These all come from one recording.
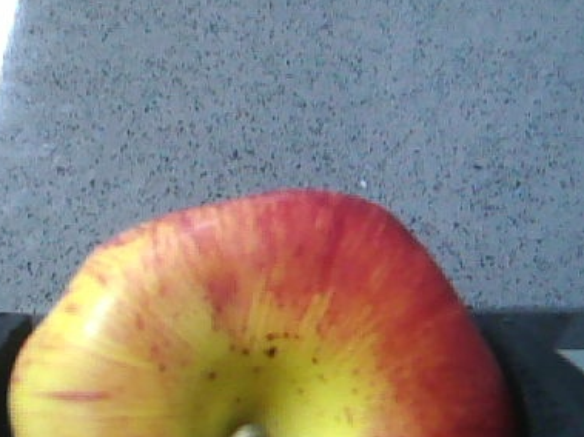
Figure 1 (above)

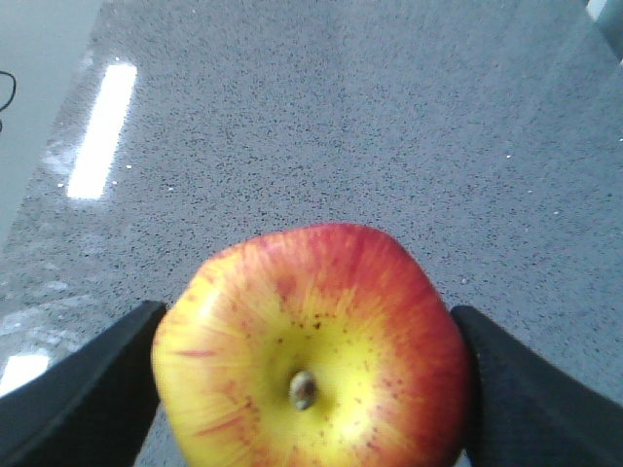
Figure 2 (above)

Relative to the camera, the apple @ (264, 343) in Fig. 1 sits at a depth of 95 millimeters.
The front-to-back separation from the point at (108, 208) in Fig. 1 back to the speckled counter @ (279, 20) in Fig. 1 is 93 millimeters.
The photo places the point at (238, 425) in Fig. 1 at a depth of 96 millimeters.
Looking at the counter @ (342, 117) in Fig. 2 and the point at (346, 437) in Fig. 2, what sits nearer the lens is the point at (346, 437) in Fig. 2.
